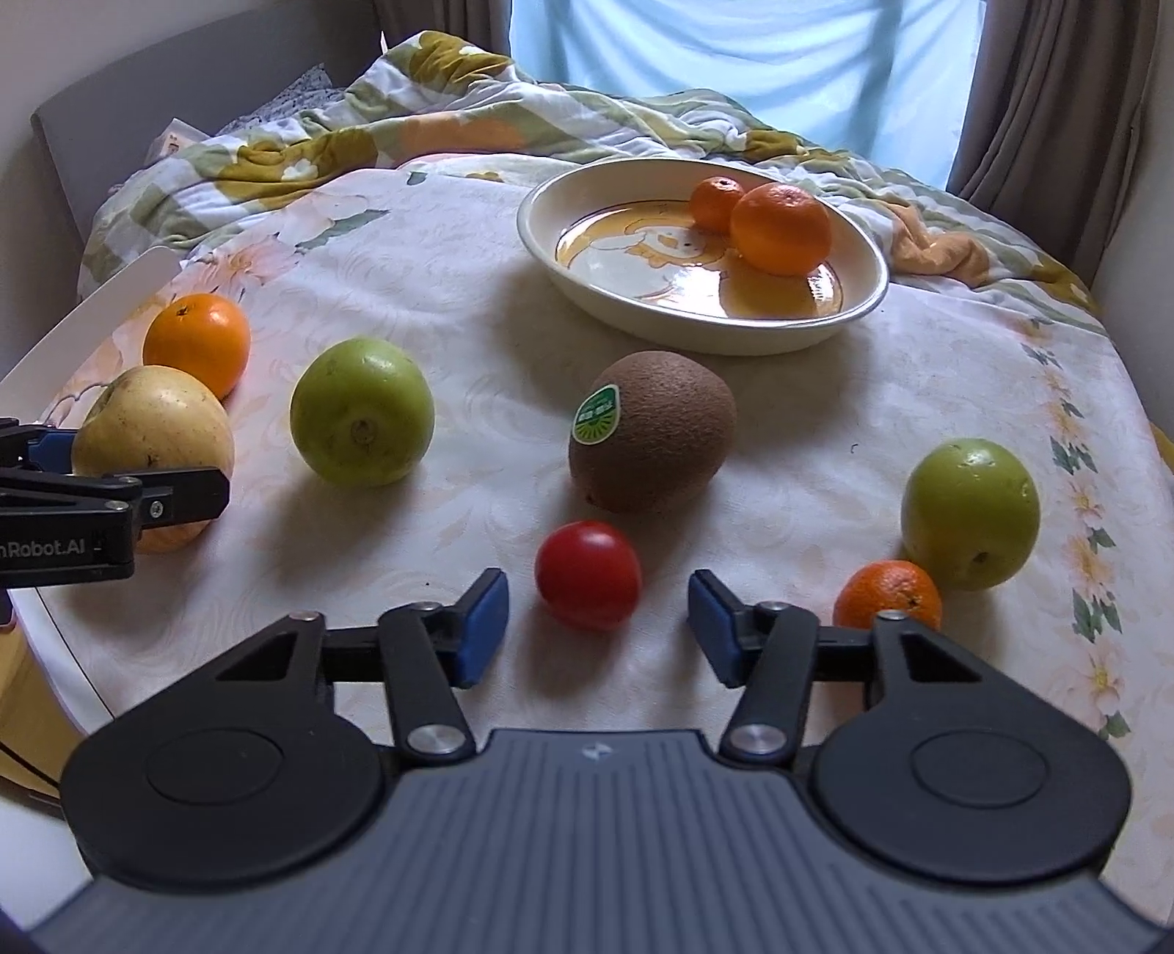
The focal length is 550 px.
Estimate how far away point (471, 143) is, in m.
0.820
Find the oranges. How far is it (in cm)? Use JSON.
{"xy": [778, 228], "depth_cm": 25.3}
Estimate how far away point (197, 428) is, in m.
0.152
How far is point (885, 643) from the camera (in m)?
0.076
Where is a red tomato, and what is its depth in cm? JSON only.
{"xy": [588, 577], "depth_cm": 12.9}
